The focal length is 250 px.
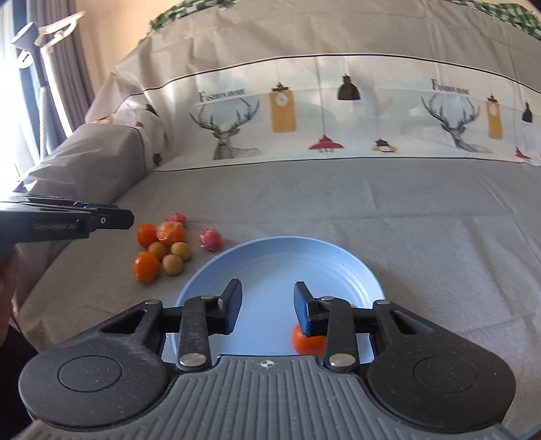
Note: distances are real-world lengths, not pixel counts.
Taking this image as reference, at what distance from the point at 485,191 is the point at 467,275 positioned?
9.29 inches

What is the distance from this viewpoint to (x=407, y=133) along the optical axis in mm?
526

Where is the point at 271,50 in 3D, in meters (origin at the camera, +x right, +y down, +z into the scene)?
(0.007, -0.436, 0.518)

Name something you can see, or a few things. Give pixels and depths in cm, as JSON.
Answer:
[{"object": "printed backrest cover", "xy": [304, 112], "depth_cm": 57.0}, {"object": "padded armrest", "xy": [85, 159], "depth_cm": 38.6}, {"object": "light blue plate", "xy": [271, 242], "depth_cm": 29.4}]

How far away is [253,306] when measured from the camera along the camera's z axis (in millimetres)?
254

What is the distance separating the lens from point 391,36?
438 millimetres

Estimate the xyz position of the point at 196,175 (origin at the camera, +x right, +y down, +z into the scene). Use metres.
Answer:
(-0.159, -0.117, 0.546)

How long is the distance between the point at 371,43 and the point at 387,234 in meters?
0.492

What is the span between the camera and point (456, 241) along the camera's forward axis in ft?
0.883

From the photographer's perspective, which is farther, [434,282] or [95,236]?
[95,236]

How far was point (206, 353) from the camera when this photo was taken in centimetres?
6.0

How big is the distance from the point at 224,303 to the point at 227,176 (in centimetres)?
44.1

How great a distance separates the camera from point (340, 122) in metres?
0.559

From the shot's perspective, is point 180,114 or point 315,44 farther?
point 180,114

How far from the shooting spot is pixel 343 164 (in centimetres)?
47.9

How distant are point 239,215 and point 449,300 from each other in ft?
1.040

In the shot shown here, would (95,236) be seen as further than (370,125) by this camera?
No

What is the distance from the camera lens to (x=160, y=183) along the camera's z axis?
21.26 inches
